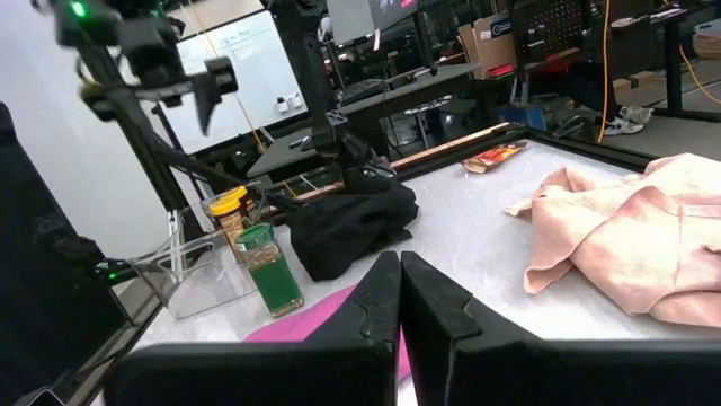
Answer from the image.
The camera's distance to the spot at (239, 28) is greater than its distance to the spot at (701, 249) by 266.8 cm.
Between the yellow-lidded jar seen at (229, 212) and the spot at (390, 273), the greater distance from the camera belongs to the yellow-lidded jar seen at (229, 212).
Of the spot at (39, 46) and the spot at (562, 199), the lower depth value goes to the spot at (562, 199).
